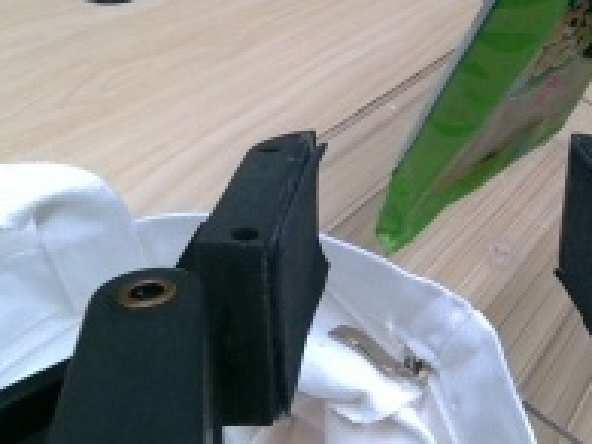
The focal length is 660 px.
nearer the camera? point (505,378) or point (271,44)
A) point (505,378) B) point (271,44)
=> A
nearer the camera? point (95,220) or point (28,138)
A) point (95,220) B) point (28,138)
=> A
nearer the camera? point (177,22) or point (16,409)
A) point (16,409) B) point (177,22)
=> A
At what distance from the camera does point (1,31) appear?
A) 59 cm B) 40 cm
=> B
Could you work out the distance between point (1,31) and point (95,220)?
A) 38 cm B) 27 cm
=> B
